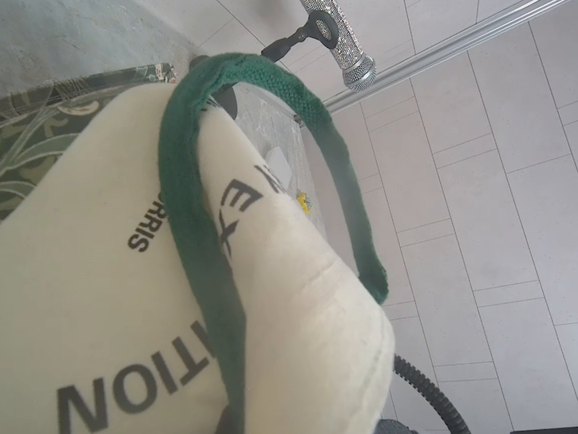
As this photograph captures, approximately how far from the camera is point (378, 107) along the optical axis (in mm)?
938

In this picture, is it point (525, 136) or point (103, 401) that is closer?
point (103, 401)

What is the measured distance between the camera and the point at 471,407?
882 mm

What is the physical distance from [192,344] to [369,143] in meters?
0.91

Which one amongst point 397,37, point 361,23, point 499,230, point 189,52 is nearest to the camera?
point 189,52

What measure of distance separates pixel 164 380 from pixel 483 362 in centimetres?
96.2

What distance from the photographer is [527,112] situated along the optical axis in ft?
2.65

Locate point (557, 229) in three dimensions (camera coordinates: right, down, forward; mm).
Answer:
(584, 27, 799)

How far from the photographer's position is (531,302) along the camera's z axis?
0.82 m

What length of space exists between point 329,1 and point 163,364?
47.4cm

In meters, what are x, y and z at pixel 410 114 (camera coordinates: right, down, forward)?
(0.309, -0.247, 0.906)

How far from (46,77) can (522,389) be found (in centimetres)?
106.9

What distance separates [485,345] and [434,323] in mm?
116

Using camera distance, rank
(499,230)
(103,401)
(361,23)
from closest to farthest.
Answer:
(103,401) → (361,23) → (499,230)

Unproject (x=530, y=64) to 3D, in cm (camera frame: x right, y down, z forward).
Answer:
(52.4, -31.3, 79.9)

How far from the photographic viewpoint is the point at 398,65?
0.87m

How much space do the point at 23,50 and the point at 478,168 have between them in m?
0.90

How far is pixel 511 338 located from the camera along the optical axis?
33.13 inches

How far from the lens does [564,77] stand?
2.555 feet

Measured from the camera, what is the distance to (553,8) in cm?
77.4

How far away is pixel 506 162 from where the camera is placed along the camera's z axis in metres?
0.83

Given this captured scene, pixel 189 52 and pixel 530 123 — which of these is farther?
pixel 530 123
